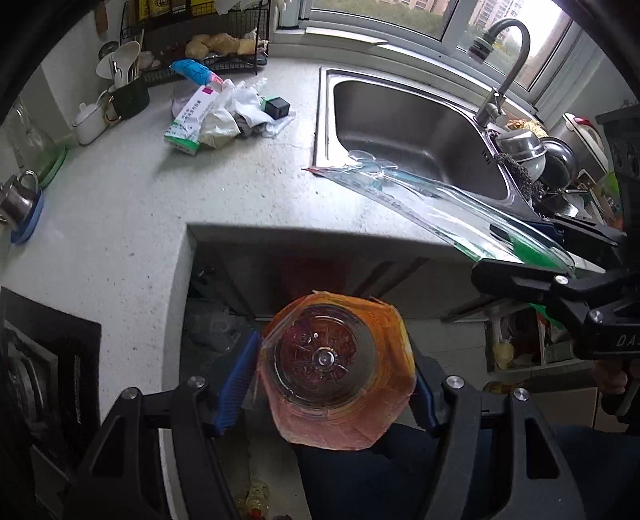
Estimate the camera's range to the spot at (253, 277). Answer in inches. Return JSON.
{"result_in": 18.4}

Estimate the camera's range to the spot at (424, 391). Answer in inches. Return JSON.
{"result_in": 2.7}

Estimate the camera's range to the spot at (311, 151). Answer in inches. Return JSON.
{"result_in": 13.0}

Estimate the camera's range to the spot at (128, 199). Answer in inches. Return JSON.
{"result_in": 10.2}

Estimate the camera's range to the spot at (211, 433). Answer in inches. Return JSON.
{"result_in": 2.2}

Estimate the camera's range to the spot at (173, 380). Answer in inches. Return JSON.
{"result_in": 8.8}

